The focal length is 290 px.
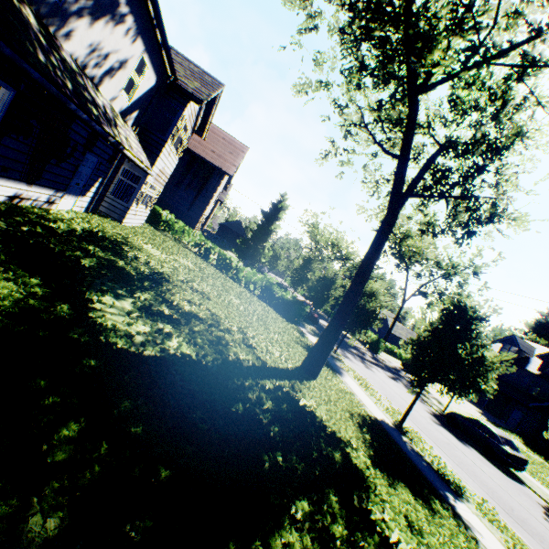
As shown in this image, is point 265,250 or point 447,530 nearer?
point 447,530

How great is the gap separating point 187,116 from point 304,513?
15512 mm

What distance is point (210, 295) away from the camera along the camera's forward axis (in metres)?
12.7

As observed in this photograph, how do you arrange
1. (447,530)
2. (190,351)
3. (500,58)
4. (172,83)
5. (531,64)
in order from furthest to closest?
(172,83)
(500,58)
(531,64)
(447,530)
(190,351)

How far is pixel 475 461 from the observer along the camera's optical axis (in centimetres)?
1569

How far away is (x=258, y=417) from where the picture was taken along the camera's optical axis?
5424 mm

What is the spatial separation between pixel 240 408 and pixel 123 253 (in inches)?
271

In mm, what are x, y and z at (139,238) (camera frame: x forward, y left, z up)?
(13647, 6360, 1695)

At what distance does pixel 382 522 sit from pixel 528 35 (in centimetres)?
1293

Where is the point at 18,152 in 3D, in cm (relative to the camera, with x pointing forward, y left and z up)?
(688, 612, 292)

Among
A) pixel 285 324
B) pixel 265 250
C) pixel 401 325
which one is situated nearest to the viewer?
pixel 285 324

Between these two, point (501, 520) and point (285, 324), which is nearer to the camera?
point (501, 520)

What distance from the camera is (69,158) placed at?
898 centimetres

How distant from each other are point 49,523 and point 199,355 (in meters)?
4.26

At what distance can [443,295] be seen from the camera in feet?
131

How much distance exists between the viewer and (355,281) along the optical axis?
1195cm

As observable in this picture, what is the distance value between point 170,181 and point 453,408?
3421 centimetres

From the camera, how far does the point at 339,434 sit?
26.6 feet

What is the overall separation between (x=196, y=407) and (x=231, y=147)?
94.6ft

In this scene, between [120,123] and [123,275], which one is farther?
[120,123]

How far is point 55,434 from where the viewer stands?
2.59 metres

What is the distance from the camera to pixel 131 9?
313 inches

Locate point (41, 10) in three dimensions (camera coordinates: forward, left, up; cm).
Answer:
(552, 448, 507)
